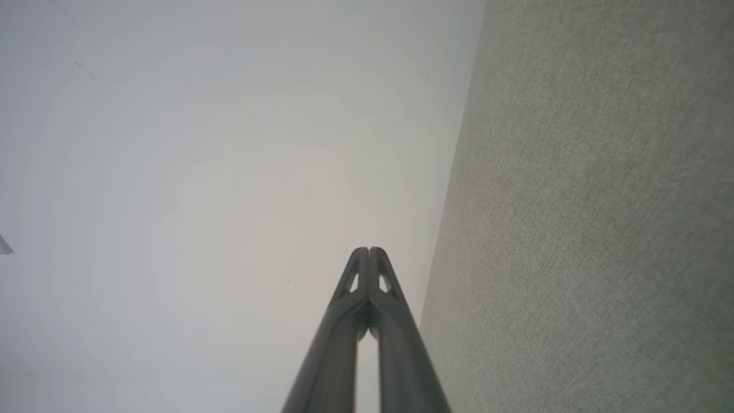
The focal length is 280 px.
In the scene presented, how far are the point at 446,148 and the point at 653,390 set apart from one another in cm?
46.6

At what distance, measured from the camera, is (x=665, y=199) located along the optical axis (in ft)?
0.385

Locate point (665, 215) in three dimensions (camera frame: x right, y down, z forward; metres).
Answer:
(0.131, 0.004, 0.118)

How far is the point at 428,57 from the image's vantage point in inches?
18.49

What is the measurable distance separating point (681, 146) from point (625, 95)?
3.9 centimetres

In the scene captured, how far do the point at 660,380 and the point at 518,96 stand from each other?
0.205 meters

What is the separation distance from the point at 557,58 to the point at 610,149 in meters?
0.079

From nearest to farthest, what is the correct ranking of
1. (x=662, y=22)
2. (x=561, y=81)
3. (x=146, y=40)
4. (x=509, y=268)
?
(x=662, y=22)
(x=561, y=81)
(x=509, y=268)
(x=146, y=40)

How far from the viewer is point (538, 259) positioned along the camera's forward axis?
0.201 metres

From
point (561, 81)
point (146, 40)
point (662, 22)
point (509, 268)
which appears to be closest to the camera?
point (662, 22)

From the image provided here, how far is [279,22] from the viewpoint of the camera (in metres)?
0.440

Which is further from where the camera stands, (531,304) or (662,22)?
(531,304)

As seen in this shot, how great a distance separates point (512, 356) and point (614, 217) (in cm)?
15.1

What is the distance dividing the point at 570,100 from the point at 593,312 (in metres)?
0.127

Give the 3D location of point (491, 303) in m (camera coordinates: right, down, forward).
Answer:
(0.123, 0.094, 0.272)

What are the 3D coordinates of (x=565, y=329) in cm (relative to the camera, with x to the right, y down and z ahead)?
(12.7, 7.9, 17.5)

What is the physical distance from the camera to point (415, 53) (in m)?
0.466

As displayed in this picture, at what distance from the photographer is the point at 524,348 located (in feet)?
0.708

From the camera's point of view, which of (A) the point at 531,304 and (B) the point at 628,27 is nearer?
(B) the point at 628,27

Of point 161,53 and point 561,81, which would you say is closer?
point 561,81

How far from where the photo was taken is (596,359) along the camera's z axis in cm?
15.3

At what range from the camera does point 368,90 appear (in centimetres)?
49.3

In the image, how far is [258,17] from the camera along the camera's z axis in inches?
17.02
